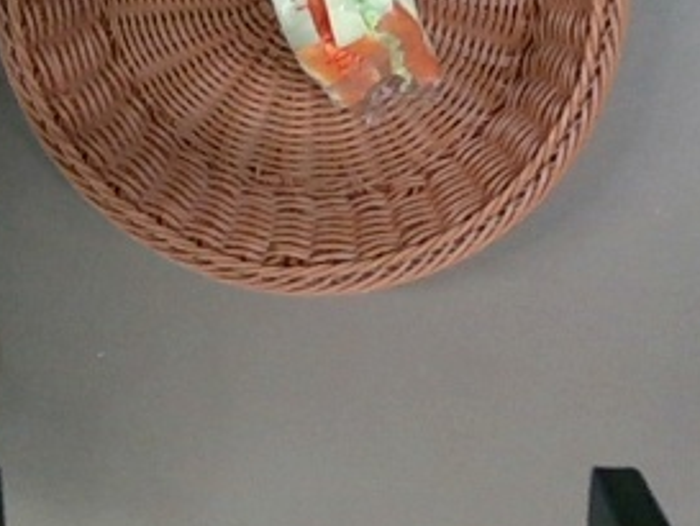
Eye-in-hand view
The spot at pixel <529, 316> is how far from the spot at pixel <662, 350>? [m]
It comes to 0.074 meters.

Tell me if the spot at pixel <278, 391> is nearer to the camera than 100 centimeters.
yes

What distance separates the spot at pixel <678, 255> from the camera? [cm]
The depth is 52.2 centimeters.

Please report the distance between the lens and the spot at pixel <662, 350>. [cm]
54.3 centimeters.

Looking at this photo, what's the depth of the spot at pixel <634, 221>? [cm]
51.8 centimeters from the camera.

